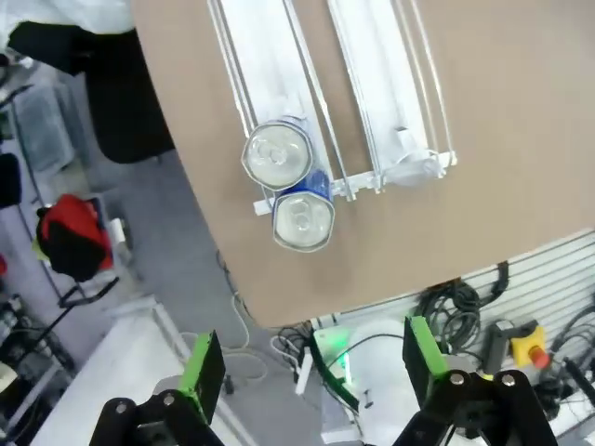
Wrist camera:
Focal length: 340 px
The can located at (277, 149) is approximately 5.2 cm in width.
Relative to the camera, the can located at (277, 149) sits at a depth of 23.8 cm.
